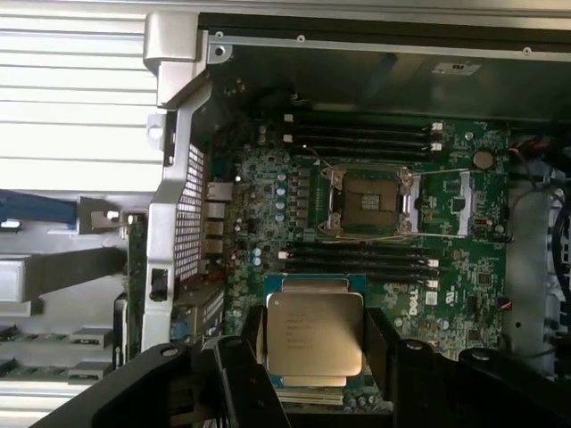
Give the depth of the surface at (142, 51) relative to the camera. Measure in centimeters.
Roughly 38.8 centimeters from the viewpoint.
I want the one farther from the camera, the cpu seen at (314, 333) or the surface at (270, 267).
I'd go with the surface at (270, 267).
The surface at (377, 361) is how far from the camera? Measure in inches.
The surface at (377, 361) sits about 4.6 inches away.
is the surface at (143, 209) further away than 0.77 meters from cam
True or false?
false
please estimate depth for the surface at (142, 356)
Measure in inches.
Estimated at 3.7 inches.
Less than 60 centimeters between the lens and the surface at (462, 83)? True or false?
true
